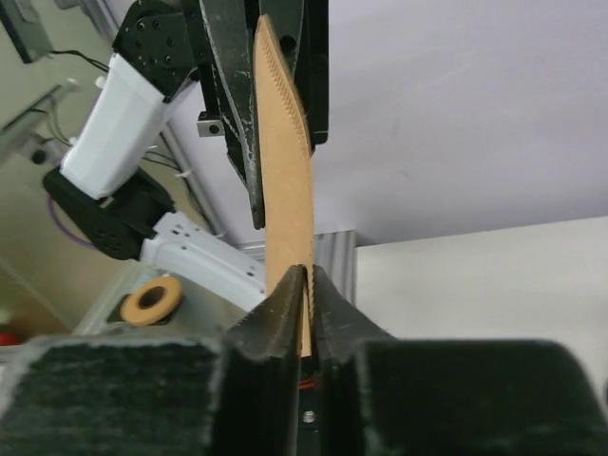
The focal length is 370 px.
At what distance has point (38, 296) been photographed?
5.130 feet

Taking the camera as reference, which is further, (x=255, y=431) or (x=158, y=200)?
(x=158, y=200)

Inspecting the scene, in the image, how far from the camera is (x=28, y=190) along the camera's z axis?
126.6cm

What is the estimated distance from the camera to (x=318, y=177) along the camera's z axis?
0.73 metres

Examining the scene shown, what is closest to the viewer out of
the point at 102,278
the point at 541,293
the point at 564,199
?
the point at 541,293

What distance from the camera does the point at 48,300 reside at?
160.4 centimetres

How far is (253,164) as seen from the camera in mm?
163

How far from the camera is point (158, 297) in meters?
0.76

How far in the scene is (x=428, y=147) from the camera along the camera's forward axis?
25.94 inches

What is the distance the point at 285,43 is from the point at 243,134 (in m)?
0.05

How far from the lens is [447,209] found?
73.1cm

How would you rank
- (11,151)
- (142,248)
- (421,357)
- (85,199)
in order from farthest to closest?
(11,151) > (142,248) > (85,199) > (421,357)

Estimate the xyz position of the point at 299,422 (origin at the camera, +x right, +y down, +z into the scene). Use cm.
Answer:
(-1.1, 26.2, 50.4)

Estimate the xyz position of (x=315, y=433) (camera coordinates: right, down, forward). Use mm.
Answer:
(10, 267, 485)

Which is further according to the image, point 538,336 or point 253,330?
point 538,336

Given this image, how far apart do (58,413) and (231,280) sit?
0.43 meters

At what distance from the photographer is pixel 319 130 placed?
222mm

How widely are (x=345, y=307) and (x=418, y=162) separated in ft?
2.07

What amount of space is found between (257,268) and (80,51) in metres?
0.52

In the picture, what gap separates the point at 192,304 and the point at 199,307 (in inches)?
0.95

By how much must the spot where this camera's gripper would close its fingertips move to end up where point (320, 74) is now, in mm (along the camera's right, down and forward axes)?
(8, -103, 55)

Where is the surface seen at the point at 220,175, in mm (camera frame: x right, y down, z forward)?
(-177, -112, 756)

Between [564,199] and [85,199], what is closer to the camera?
[85,199]

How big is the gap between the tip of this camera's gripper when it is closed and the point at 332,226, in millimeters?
655

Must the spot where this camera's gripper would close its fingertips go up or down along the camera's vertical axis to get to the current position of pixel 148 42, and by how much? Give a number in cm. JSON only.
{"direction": "up", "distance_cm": 15.7}

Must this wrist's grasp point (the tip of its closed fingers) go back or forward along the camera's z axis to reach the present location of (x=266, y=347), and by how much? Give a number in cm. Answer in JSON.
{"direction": "back", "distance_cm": 8.0}

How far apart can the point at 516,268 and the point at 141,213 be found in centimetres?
57.1
